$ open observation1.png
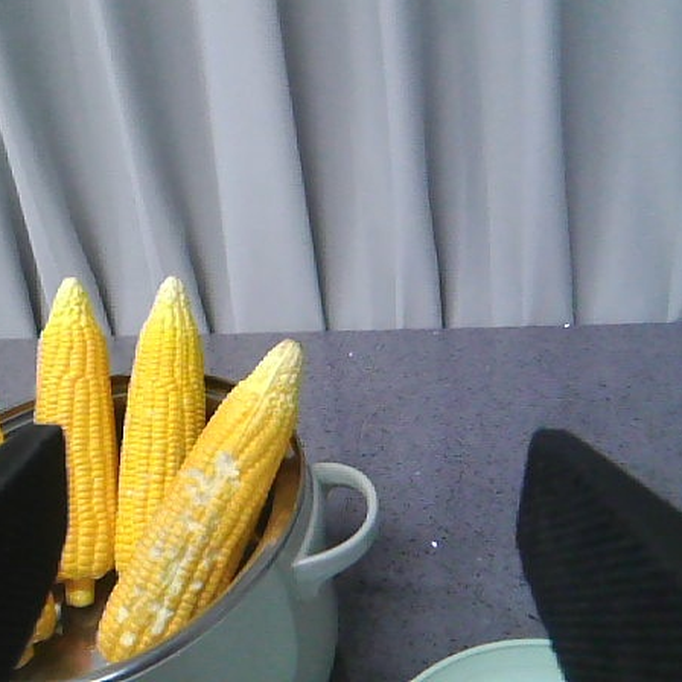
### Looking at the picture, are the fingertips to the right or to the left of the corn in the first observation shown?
right

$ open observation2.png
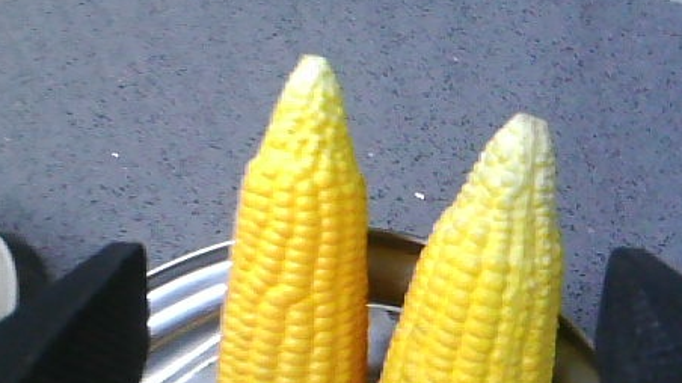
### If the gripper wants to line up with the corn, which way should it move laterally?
right

